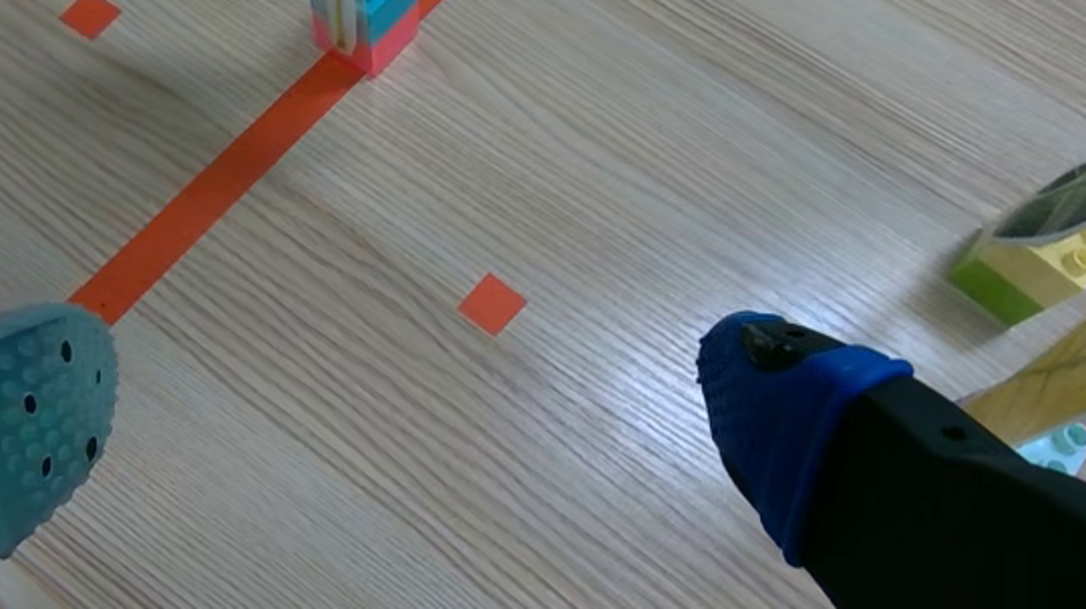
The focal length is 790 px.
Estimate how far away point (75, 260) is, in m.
0.30
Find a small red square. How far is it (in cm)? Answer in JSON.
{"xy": [493, 304], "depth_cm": 31.6}
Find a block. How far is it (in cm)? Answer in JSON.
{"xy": [1064, 449], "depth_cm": 28.4}
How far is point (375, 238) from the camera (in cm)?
32.1
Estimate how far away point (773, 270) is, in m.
0.34
